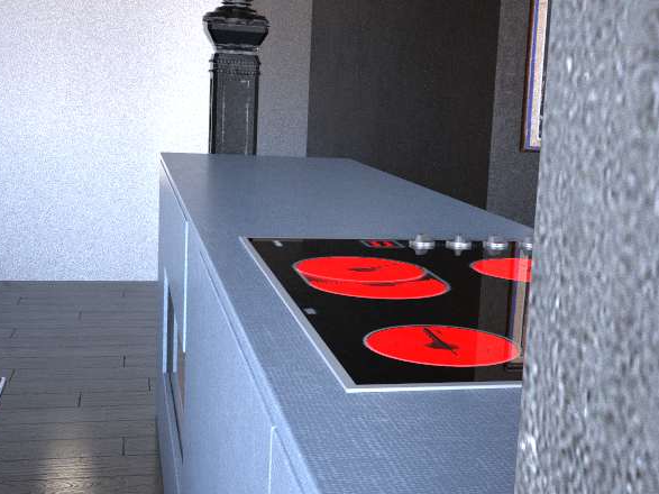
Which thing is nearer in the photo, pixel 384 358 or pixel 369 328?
pixel 384 358

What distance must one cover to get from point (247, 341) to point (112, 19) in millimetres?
4454

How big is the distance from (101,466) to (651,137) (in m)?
2.77

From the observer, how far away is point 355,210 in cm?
192

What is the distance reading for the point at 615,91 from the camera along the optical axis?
0.68 ft

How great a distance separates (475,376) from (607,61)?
2.08 feet

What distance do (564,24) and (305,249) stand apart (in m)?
1.19

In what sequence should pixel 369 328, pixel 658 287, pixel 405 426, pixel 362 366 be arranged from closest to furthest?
pixel 658 287 < pixel 405 426 < pixel 362 366 < pixel 369 328

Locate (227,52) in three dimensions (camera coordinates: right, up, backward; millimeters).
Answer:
(-336, 644, -3322)

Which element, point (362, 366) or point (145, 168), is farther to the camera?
point (145, 168)

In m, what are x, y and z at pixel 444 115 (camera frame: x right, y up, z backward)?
(0.74, 0.86, -6.43)

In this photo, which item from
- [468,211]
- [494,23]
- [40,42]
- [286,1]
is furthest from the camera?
[286,1]

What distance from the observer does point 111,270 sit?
5293mm

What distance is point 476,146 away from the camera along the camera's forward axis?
5.82 metres

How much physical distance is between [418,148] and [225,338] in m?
5.98

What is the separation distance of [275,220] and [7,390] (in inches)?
80.7

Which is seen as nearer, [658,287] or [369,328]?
[658,287]

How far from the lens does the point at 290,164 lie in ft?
9.57

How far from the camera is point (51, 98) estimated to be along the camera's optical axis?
509 cm

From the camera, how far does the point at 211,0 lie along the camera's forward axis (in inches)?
203

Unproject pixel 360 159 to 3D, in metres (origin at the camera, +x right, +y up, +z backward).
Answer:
(0.28, 0.76, -8.70)

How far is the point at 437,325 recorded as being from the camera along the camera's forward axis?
1003mm

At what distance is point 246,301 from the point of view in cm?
109
